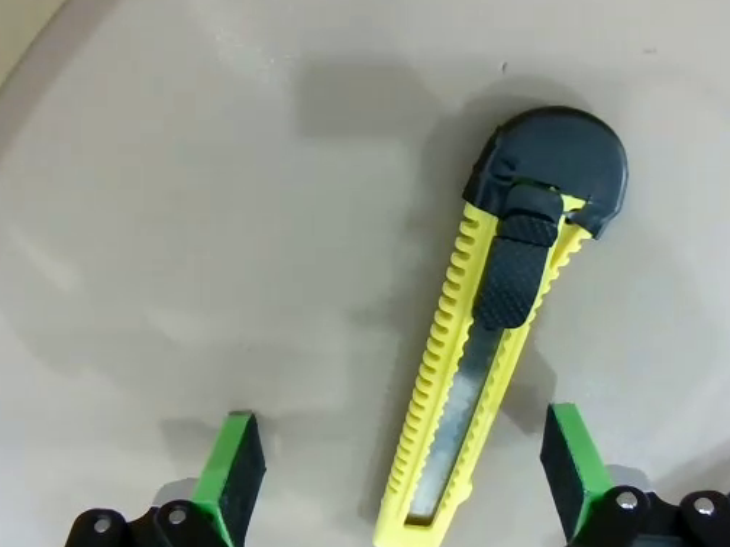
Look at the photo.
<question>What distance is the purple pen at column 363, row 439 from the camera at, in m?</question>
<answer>I can't answer that: there isn't a purple pen in the photo.</answer>
